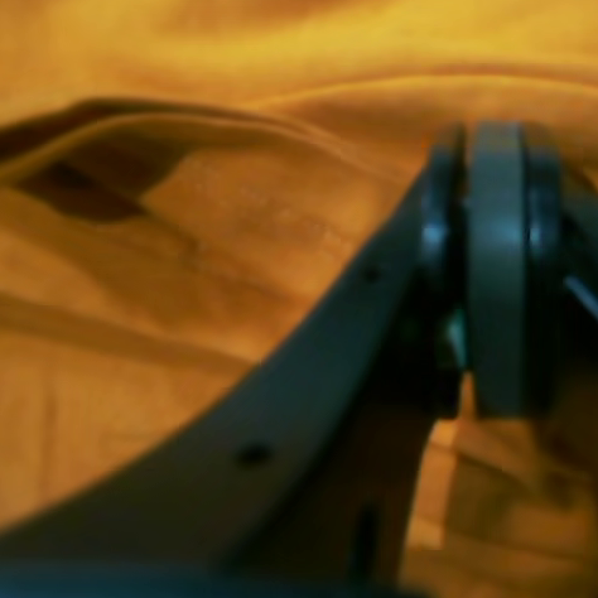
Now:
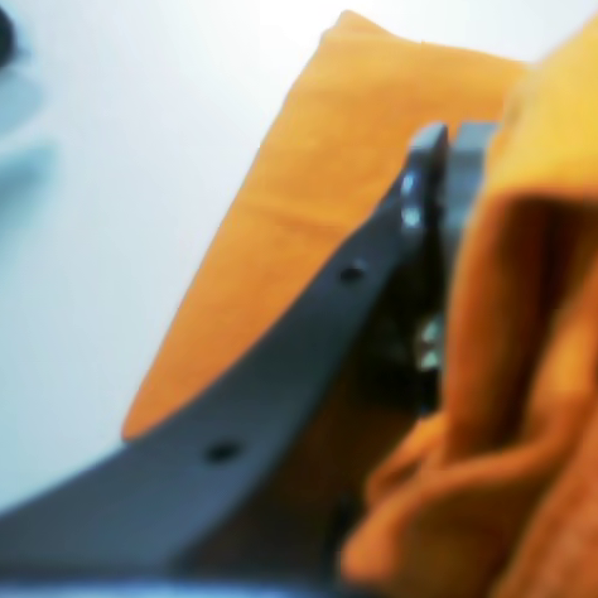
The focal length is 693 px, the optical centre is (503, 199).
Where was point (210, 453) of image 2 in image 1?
on the gripper
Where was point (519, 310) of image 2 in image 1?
moved
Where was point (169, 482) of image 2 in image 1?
on the gripper
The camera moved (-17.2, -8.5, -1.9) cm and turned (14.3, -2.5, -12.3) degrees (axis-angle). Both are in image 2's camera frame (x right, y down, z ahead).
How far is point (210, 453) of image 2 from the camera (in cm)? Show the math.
Same point in image 1: it moves with the camera, so can't triangulate
Estimated depth ≈ 6.0 cm
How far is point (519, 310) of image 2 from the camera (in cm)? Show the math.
Same point in image 1: it moved, so can't triangulate
Estimated depth ≈ 8.9 cm
